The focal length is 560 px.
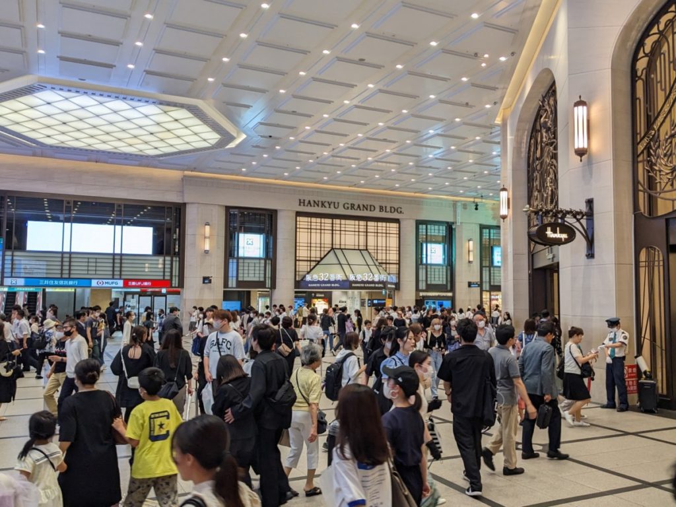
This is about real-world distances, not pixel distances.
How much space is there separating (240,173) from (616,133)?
21.0m

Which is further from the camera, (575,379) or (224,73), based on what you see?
(224,73)

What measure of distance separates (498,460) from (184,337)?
22.9 m

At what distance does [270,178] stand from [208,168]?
3.55 metres

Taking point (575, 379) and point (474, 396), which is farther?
point (575, 379)

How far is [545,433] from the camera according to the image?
765 cm

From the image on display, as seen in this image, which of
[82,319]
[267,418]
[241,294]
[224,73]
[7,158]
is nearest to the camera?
[267,418]

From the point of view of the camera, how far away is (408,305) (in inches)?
1289

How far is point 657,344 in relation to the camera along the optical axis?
366 inches

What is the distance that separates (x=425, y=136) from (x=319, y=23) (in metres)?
9.46

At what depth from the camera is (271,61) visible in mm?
14359

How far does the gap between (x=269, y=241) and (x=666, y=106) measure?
75.9 ft

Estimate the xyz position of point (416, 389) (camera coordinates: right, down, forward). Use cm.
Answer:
(48, 83, 341)

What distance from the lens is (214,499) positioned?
2.02 m

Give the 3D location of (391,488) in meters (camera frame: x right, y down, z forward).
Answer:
(0.26, 1.16, 2.76)

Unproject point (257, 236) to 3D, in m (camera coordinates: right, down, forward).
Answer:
(-4.33, -0.91, 30.14)

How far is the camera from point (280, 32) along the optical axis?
12820 mm

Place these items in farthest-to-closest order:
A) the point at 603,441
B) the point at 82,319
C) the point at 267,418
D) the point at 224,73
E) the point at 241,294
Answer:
the point at 241,294
the point at 224,73
the point at 82,319
the point at 603,441
the point at 267,418

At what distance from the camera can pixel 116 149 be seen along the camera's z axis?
23000 mm

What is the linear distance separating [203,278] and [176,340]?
22348 millimetres

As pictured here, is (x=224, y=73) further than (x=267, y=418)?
Yes

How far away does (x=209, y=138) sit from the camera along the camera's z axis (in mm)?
21188

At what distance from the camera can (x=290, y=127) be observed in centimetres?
1986
